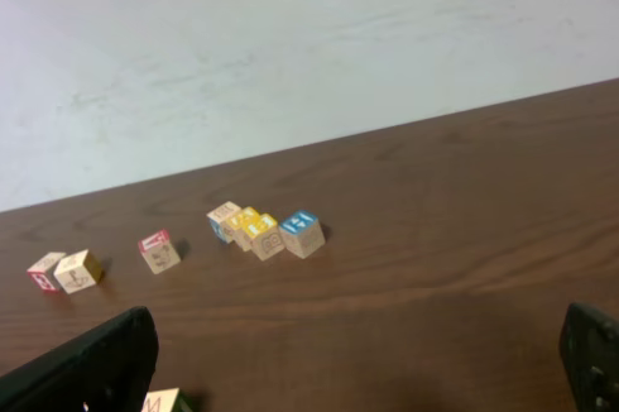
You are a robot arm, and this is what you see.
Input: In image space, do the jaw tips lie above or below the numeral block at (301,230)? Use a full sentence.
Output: The jaw tips appear below the numeral block at (301,230) in the camera image.
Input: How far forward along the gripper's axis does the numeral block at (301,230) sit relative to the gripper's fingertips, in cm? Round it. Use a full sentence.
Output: The approach-axis offset between the TCP and the numeral block at (301,230) is 26 centimetres.
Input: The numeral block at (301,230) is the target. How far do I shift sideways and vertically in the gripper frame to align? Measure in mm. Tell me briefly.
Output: Go 47 millimetres left and 120 millimetres down.
